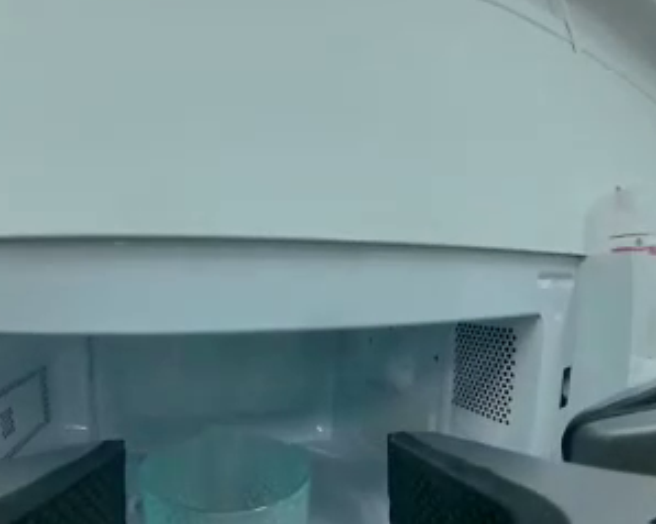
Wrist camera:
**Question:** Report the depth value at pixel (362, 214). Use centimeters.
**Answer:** Somewhere near 11.6 cm.

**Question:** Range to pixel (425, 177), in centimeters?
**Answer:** Around 12.9 cm.

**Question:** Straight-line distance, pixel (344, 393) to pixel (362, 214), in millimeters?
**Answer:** I'd say 284 mm.

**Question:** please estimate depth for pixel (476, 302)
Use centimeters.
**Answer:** 14.1 cm.

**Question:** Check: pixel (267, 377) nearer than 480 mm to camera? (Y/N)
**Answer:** Y

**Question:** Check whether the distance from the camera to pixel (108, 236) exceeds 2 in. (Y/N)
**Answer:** Y

